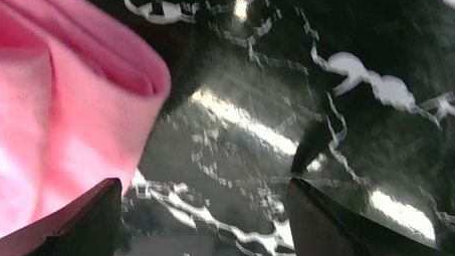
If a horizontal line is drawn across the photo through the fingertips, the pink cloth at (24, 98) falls above it.
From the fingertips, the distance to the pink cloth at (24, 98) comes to 7 centimeters.
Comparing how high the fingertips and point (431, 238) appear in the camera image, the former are higher.
